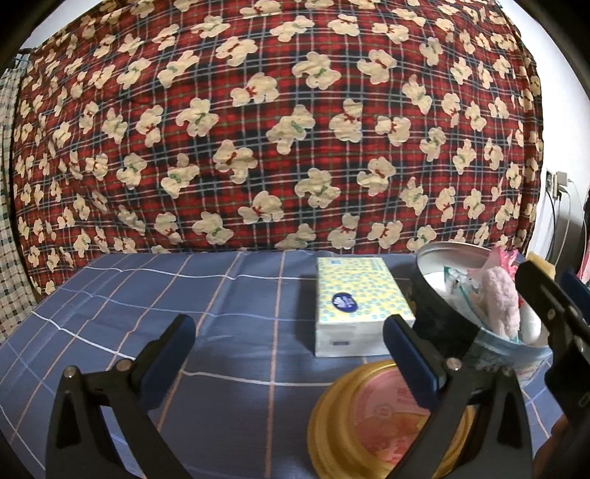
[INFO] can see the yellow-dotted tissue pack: yes
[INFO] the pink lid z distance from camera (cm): 9.7
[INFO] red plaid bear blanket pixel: <280, 129>
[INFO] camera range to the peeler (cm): can't see any peeler
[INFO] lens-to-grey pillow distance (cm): not in view
